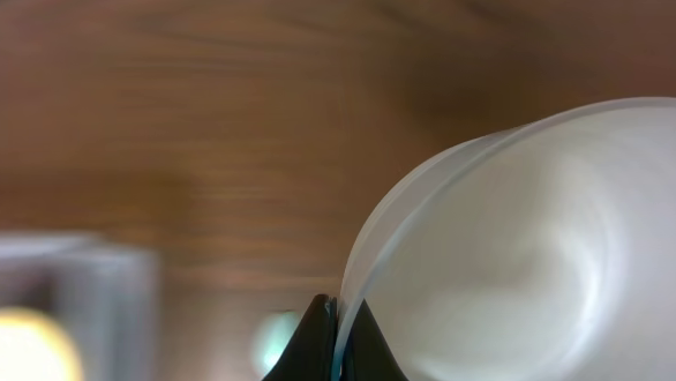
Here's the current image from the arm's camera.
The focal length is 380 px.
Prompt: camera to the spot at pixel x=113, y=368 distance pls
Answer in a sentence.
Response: The depth of the spot at pixel x=113, y=368 is 31.6cm.

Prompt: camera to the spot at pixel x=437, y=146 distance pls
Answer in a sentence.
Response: The depth of the spot at pixel x=437, y=146 is 34.7cm.

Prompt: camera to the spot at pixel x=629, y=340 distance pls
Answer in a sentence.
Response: The depth of the spot at pixel x=629, y=340 is 12.4cm.

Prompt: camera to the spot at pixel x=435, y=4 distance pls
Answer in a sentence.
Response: The depth of the spot at pixel x=435, y=4 is 37.2cm.

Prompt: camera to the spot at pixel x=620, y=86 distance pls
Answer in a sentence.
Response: The depth of the spot at pixel x=620, y=86 is 35.5cm.

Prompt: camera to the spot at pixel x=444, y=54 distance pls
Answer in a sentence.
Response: The depth of the spot at pixel x=444, y=54 is 36.3cm.

